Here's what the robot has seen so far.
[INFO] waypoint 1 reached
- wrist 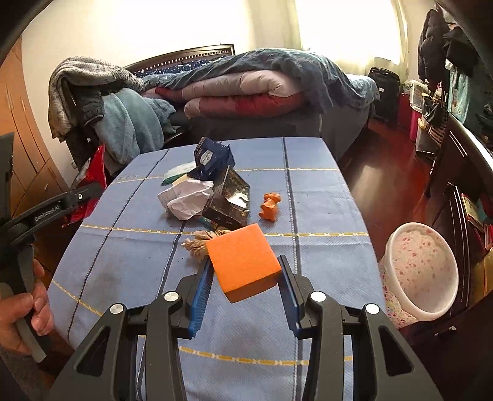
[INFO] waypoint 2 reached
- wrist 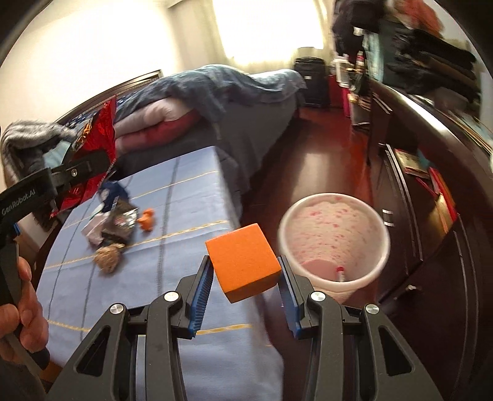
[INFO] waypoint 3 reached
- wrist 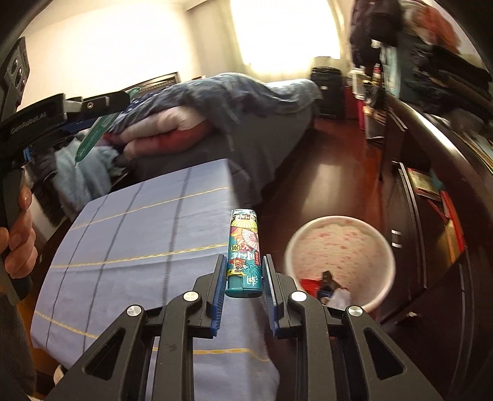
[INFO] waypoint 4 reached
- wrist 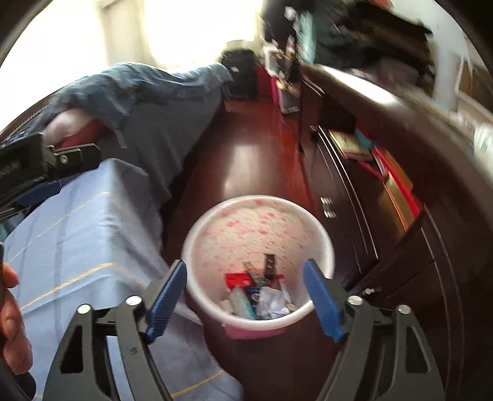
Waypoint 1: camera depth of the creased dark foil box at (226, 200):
9.7 inches
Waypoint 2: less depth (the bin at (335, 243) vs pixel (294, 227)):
Pixel (294, 227)
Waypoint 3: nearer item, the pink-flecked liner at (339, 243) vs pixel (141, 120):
The pink-flecked liner at (339, 243)
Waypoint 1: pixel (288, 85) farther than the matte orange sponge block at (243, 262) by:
13.1 inches
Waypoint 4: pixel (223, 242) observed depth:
14.8 inches
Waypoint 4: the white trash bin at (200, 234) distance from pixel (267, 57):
86.9 inches
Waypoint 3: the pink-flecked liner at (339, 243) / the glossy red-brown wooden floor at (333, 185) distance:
33.8 inches
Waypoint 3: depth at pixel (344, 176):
47.4 inches
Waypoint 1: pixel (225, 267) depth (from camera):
3.9 inches
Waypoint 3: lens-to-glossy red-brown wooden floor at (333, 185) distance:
45.6 inches
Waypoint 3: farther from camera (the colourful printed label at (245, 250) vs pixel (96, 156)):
Pixel (96, 156)
